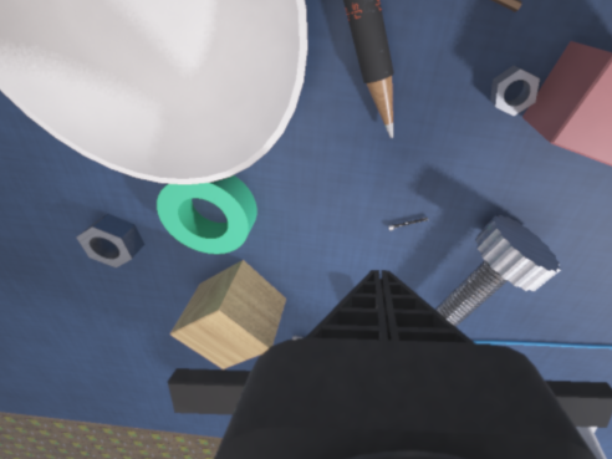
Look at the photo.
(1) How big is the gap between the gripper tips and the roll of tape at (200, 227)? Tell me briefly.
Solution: 14.1 centimeters away.
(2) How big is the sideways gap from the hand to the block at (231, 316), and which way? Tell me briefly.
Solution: Close to 9.6 centimeters to the left.
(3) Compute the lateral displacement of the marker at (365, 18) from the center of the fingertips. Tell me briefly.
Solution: Looks like 0.8 centimeters to the left.
